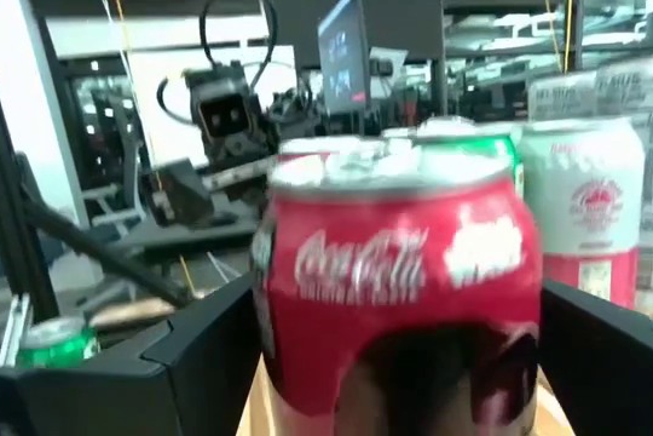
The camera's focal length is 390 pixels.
Input: Suppose a depth sensor's output is colored so far things are bright and near things are dark. Which of the red can near (398, 254) or the green Sprite can near (451, 132) shows up darker?
Output: the red can
Input: In image coordinates where y increases downward, which object has the bigger y value: the green Sprite can near (451, 132) or the red can near (398, 254)?
Output: the red can
